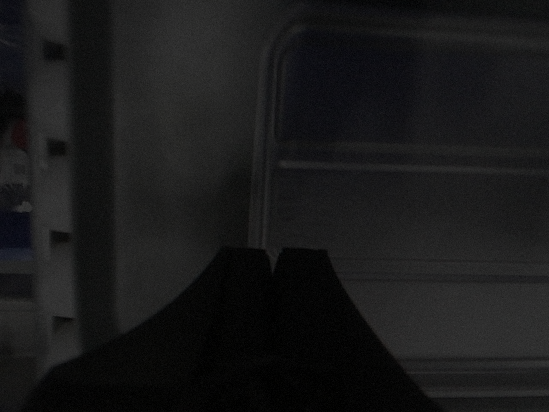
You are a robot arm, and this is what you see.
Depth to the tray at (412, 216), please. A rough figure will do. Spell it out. Eighteen centimetres.
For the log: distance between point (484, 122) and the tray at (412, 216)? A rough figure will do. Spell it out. Five centimetres.
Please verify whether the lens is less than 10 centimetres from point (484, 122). No.
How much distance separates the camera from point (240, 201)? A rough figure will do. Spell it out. Eighteen centimetres.
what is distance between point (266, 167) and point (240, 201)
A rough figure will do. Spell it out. Two centimetres.
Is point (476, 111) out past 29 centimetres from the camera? No.
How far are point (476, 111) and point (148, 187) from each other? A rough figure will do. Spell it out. Fourteen centimetres.
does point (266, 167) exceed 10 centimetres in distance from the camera Yes.
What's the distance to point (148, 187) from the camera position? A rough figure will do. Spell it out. Eighteen centimetres.
